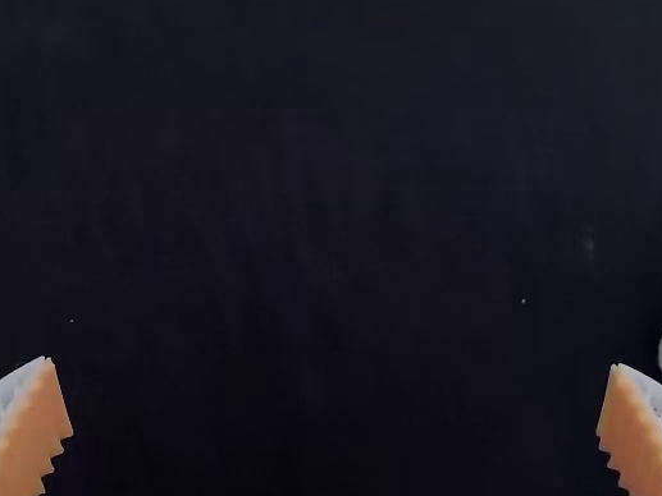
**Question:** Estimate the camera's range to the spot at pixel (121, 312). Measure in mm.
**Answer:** 183 mm

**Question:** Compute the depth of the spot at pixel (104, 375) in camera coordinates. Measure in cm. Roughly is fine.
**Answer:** 17 cm

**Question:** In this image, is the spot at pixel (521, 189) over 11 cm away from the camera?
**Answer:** Yes

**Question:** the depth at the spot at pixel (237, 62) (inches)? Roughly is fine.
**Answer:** 9 in

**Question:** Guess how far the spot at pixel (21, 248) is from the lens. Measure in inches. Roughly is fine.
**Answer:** 7 in

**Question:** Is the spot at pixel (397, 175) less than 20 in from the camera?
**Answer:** Yes

